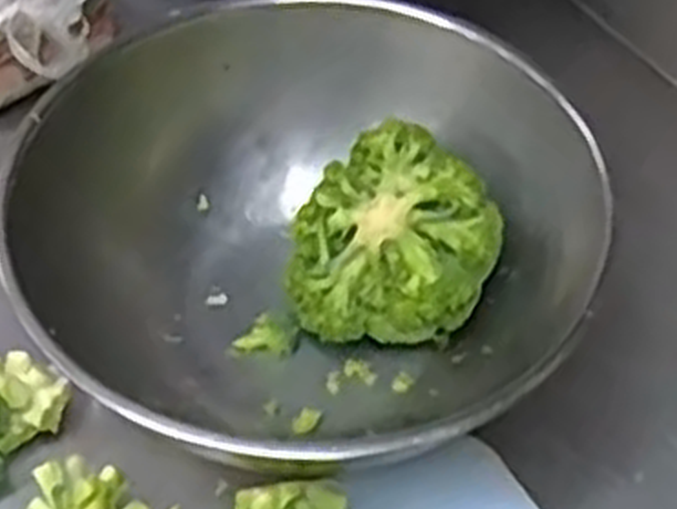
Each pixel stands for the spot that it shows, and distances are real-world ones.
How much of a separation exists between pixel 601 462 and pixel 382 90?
11.06 inches

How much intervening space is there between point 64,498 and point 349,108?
331 mm

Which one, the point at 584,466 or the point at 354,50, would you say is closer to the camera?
the point at 584,466

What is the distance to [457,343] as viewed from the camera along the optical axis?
743 millimetres

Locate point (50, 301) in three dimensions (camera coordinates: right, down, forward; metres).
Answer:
(-0.171, 0.028, 0.692)

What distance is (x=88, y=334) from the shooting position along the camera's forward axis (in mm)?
713

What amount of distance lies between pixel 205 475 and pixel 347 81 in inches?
10.95

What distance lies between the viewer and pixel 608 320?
2.464 feet

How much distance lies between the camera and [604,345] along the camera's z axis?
2.442ft

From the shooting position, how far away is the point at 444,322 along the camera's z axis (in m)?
0.693

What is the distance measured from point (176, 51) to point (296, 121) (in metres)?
0.101

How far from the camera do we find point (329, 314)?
0.722m

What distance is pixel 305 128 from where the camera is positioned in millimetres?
813

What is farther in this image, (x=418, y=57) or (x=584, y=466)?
(x=418, y=57)

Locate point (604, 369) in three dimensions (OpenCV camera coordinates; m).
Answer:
(0.164, 0.070, 0.736)

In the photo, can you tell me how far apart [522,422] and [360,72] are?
25.5cm

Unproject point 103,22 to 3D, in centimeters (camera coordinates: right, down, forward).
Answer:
(-18.3, -18.0, 89.9)

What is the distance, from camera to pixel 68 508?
24.39 inches

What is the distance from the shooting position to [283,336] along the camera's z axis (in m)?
0.743

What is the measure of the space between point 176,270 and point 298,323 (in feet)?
0.313
